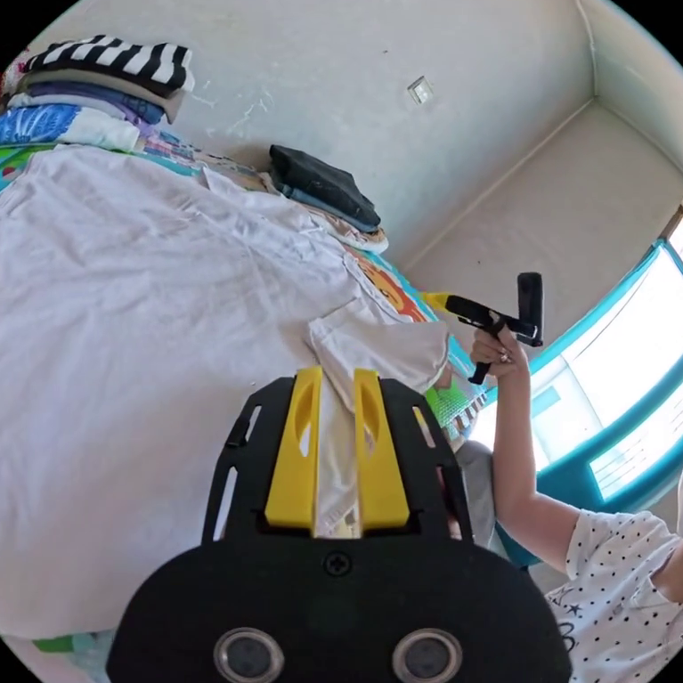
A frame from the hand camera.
Depth of the surface at (279, 333) from the viewer?
approximately 26.9 centimetres
Could you estimate how far the surface at (485, 172) is from the camera?
approximately 139.8 centimetres
depth of the surface at (285, 409)
approximately 9.3 centimetres
In this picture, how far from the camera is the surface at (169, 408)?
approximately 14.3 centimetres
Estimate how far from the lens the surface at (171, 214) is.
approximately 30.3 centimetres
